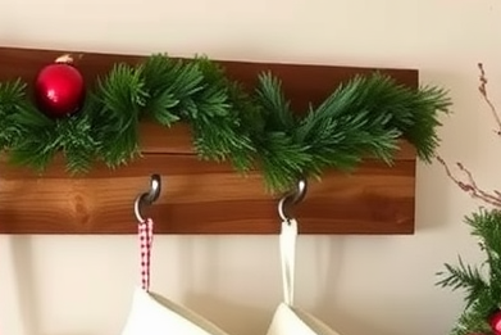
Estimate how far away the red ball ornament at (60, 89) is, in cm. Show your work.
Edges: (59, 56), (59, 117)
True span ~ 6.2 cm
Span in pixels = 117 - 56 = 61 px
Focal length ~ 1400 px
Depth = focal length * true span / span in pixels = 1400 * 6.2 / 61 = 142.3 cm
